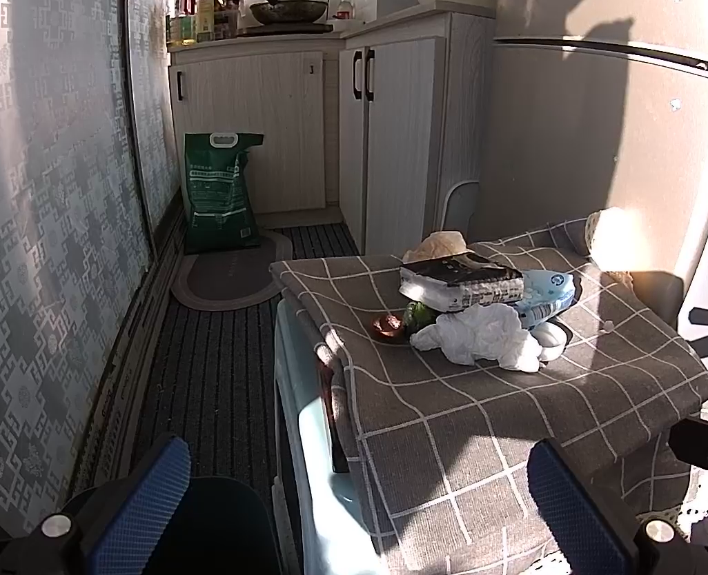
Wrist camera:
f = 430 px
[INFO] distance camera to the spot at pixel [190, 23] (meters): 1.167
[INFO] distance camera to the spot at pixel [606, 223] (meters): 0.346
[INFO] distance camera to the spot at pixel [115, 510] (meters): 0.068
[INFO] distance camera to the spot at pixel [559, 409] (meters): 0.206
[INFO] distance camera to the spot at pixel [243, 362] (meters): 0.929
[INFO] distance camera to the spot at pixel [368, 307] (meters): 0.312
